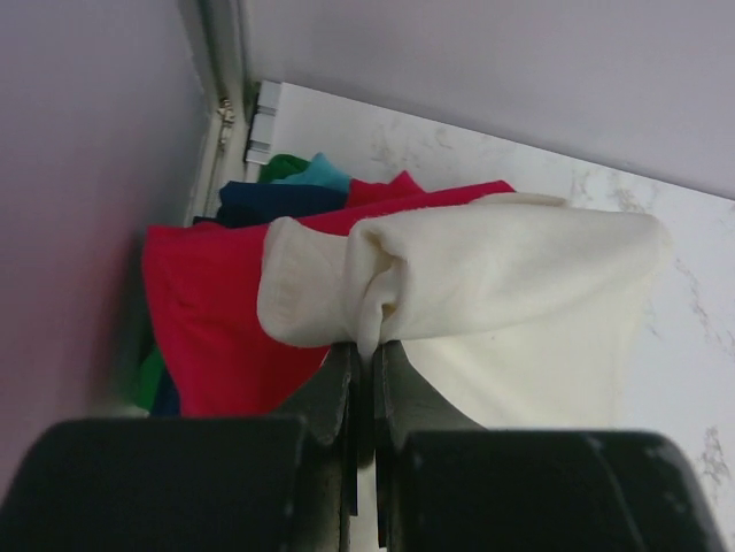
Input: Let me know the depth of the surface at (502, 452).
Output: 3.2cm.
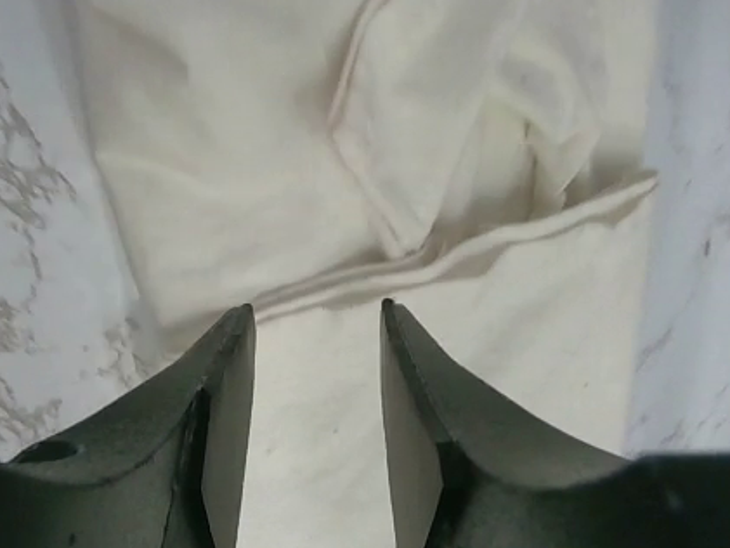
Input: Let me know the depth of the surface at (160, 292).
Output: 24.0cm.
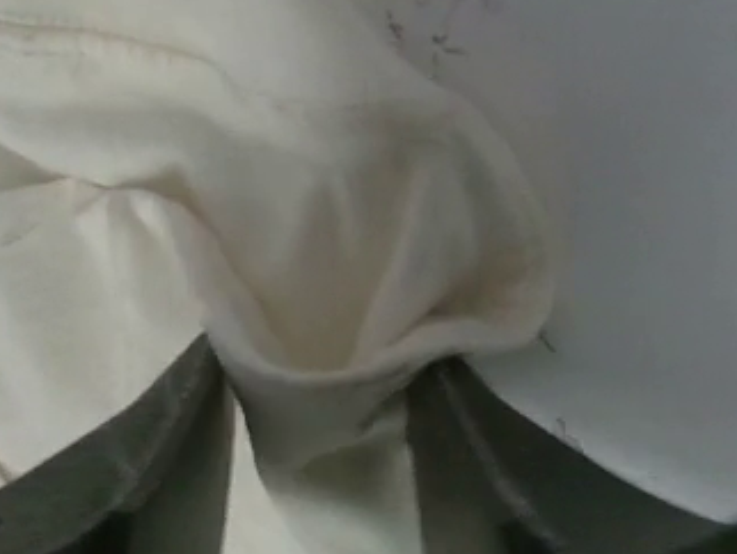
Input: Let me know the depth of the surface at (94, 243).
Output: 16.8cm.
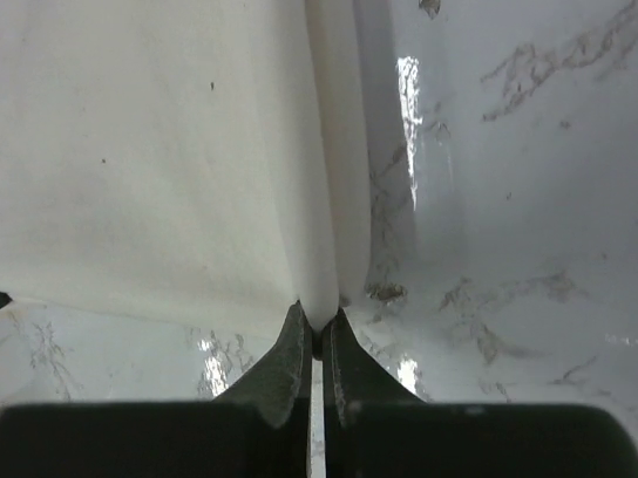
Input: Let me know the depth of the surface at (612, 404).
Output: 12.2cm.
